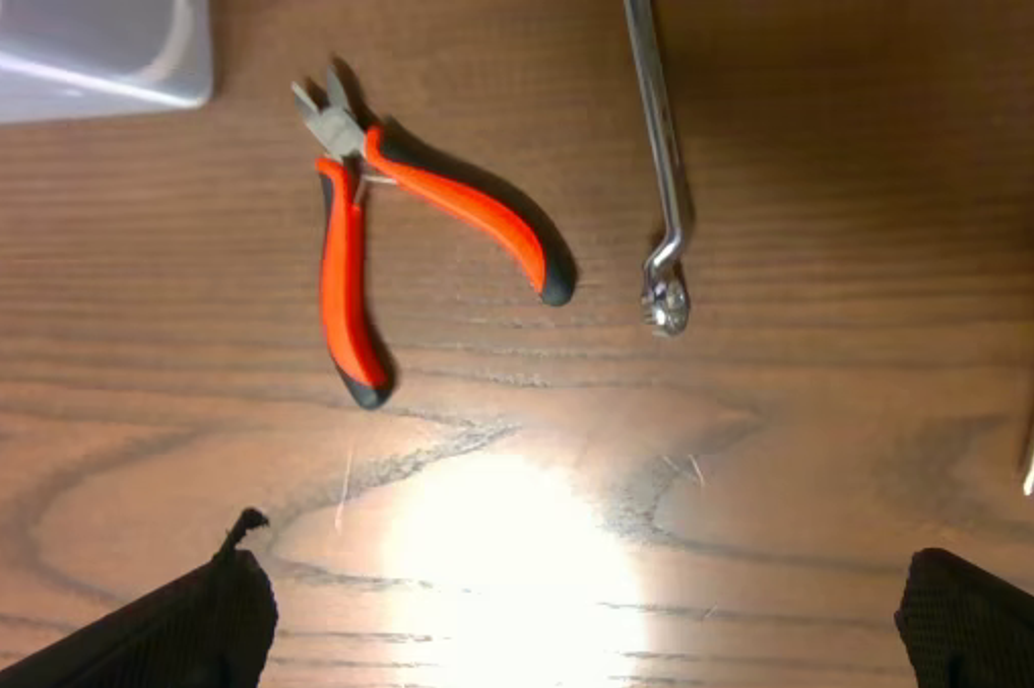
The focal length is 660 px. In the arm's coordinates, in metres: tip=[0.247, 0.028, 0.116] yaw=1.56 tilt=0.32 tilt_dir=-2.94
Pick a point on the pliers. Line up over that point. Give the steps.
Pliers: pixel (372, 149)
Going straight down, the gripper lands at: (609, 422)
Offset right in the image ≈ -0.074 m
Offset up in the image ≈ 0.087 m
Image right, in the arm's axes = (cos(yaw), sin(yaw)) = (cos(1.56), sin(1.56)) = (0.011, 1.000)
Image up, in the arm's axes = (-sin(yaw), cos(yaw)) = (-1.000, 0.011)
Move = offset right × image right + offset up × image up = -0.074 × (0.011, 1.000) + 0.087 × (-1.000, 0.011) = (-0.088, -0.073) m
New position = tip + move = (0.247, 0.028) + (-0.088, -0.073) = (0.159, -0.045) m
Length of the move = √((-0.088)² + (-0.073)²) = 0.114 m
Already lined up (within 0.02 m)? 0.114 ≥ 0.02, so no
